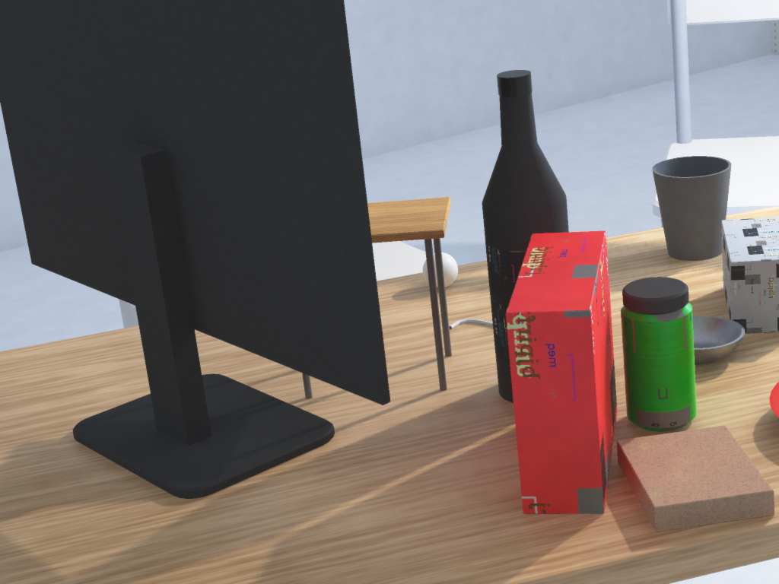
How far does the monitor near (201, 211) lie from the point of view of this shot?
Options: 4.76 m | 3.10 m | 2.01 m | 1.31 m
1.31 m
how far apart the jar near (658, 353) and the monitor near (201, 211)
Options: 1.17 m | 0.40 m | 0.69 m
0.40 m
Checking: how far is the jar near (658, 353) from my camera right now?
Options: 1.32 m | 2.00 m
1.32 m
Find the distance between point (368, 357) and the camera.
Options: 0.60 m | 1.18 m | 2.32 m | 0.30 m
1.18 m
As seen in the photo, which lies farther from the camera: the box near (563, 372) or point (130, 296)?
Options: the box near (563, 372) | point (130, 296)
point (130, 296)
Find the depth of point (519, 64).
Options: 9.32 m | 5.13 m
5.13 m
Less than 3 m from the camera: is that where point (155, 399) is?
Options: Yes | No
Yes
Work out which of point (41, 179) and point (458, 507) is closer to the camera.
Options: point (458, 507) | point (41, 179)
point (458, 507)
